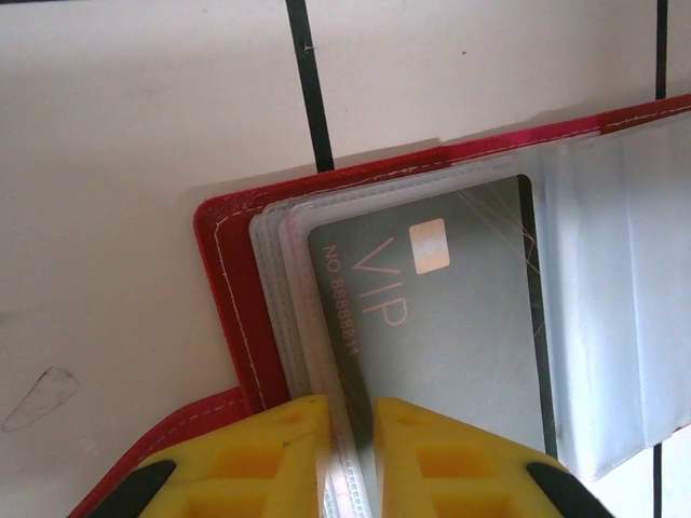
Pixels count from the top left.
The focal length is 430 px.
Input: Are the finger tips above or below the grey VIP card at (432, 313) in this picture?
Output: The finger tips appear below the grey VIP card at (432, 313) in the picture.
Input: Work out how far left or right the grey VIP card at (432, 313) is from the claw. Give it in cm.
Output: Just about 1.9 centimeters to the right.
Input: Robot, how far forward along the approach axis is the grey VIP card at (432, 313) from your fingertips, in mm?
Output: Roughly 13 millimeters.
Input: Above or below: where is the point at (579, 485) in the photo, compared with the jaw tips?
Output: The point at (579, 485) appears below the jaw tips in the photo.
